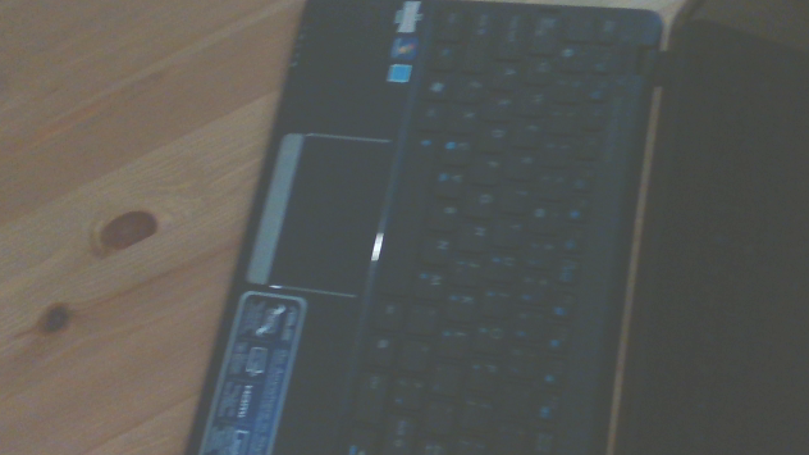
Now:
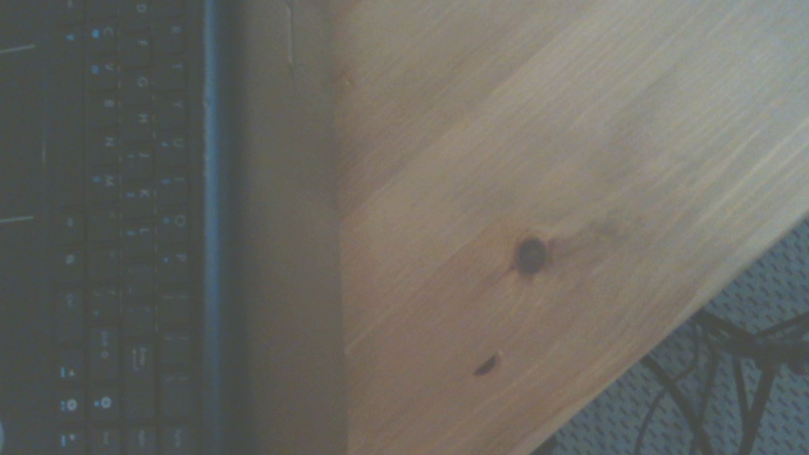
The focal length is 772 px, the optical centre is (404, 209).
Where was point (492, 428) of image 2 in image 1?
out of view
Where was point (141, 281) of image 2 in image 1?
[448, 382]
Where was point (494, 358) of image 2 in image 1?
out of view
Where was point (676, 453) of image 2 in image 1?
out of view
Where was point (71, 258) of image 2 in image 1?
[384, 341]
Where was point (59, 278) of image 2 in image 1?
[368, 357]
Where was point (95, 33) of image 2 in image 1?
[449, 145]
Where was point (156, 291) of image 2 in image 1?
[461, 396]
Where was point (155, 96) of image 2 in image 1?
[495, 215]
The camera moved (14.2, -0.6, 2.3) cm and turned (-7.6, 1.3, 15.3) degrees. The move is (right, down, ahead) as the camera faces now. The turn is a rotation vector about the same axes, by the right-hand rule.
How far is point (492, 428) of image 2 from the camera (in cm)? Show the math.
In image 1: out of view, so can't triangulate
Estimated depth ≈ 34.6 cm
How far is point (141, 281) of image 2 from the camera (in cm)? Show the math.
In image 1: (448, 382)
Lens distortion: small
With the camera's turn undone = (448, 382) rotated by (7.6, -1.3, -15.3) degrees = (460, 263)
Parallax in x = 460 - 141 = 319 px
Pixels from centre = 460 - 404 = 56 px
Depth = (focal length · move right - pixels from centre · move ahead) / parallax = (772 · 14.2 - 56 · 2.3) / 319 = (10962.4 - 128.8) / 319 = 10833.6 / 319 = 34.0 cm
